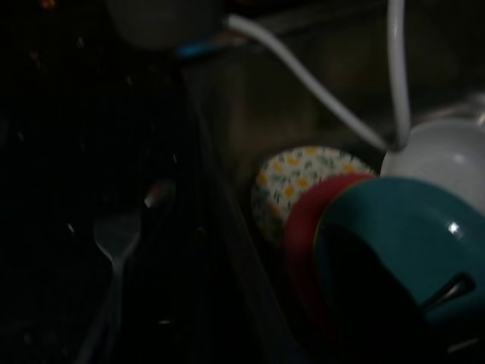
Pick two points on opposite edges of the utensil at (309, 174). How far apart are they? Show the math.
True span ~ 16.0 cm
Edge pixels: (255, 218), (341, 150)
Apparent span = sqrt((341 - 255)**2 + (218 - 150)**2) = 110 px
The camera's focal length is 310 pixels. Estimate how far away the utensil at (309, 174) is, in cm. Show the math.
Distance = focal length * true span / apparent span = 310 * 16.0 / 110 = 45.1 cm
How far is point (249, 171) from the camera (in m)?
0.462
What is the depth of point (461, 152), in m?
0.411
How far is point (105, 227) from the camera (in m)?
0.193
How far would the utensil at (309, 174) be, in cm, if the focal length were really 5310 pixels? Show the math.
Distance = focal length * true span / apparent span = 5310 * 16.0 / 110 = 772.4 cm
